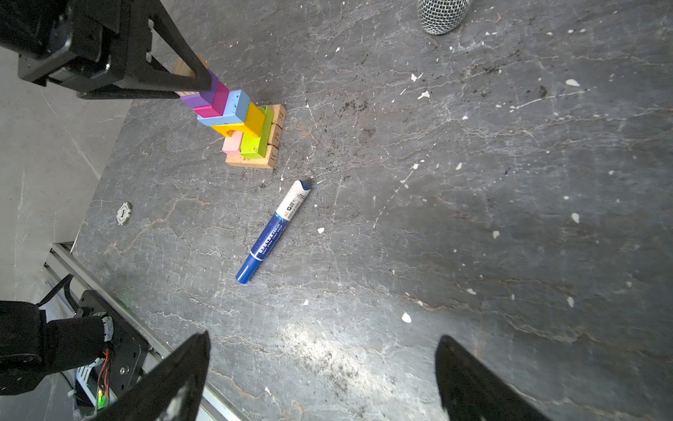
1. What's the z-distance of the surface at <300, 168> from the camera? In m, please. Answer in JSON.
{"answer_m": 0.284}
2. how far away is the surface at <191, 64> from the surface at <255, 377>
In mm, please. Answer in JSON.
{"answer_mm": 291}
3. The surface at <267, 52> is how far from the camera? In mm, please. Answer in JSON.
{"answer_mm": 357}
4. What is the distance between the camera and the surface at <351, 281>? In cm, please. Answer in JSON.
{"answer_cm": 22.9}
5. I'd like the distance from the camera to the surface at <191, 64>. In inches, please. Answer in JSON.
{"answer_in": 8.0}
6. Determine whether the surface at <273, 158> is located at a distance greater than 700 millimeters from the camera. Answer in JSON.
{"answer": false}
